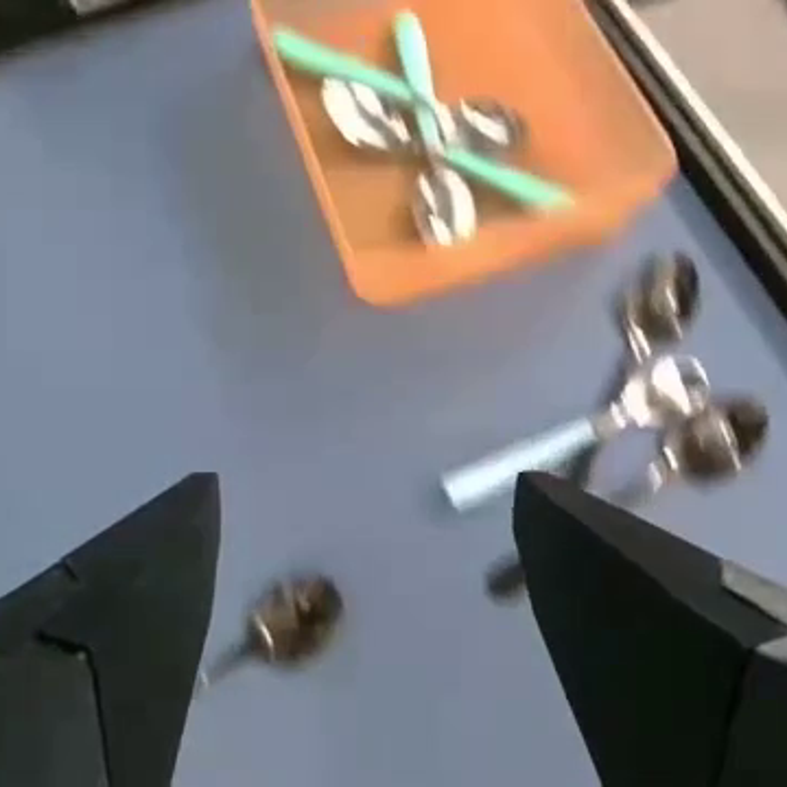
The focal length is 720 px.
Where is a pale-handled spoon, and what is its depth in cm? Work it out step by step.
Pixel: (663, 394)
Edges: (441, 486), (705, 373)
Apparent span = √((705 - 441)² + (486 - 373)²) = 287 px
Physical span ≈ 16.1 cm
Distance = focal length · physical span / apparent span = 720 · 16.1 / 287 = 40.4 cm
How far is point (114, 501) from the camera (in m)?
0.393
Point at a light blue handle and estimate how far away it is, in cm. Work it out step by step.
Pixel: (304, 53)
Edges: (274, 40), (416, 101)
Apparent span = √((416 - 274)² + (101 - 40)²) = 155 px
Physical span ≈ 10.5 cm
Distance = focal length · physical span / apparent span = 720 · 10.5 / 155 = 48.8 cm
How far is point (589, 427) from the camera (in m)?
0.387
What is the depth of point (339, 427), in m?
0.402
